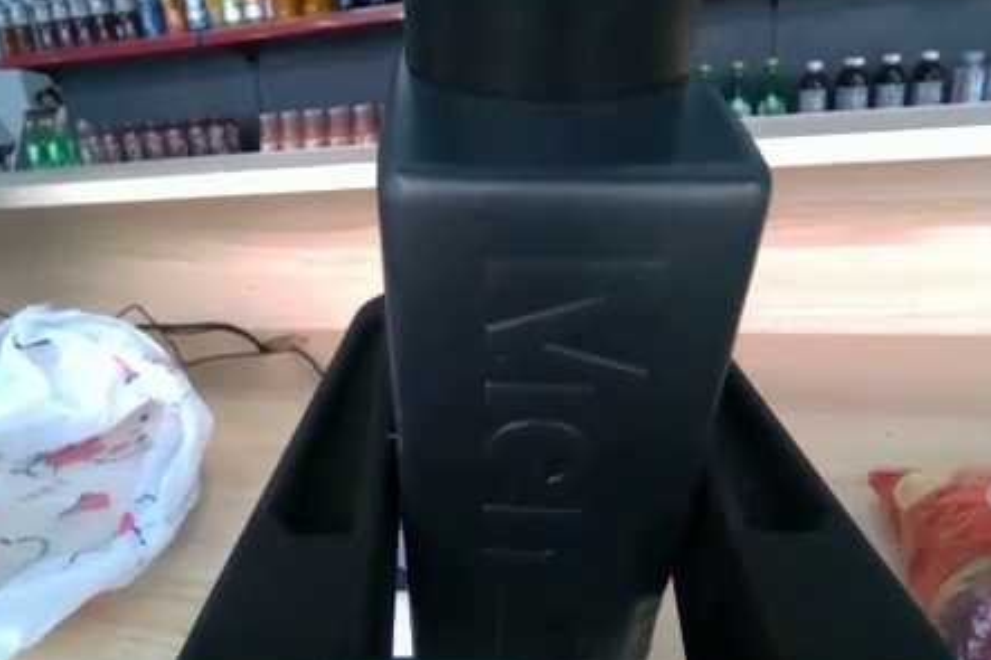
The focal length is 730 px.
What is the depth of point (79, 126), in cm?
240.3
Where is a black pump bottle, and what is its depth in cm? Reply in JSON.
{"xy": [576, 173], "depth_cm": 6.2}
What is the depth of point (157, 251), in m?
0.735
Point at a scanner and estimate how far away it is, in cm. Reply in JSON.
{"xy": [542, 423], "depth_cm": 7.7}
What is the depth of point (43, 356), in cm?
52.5
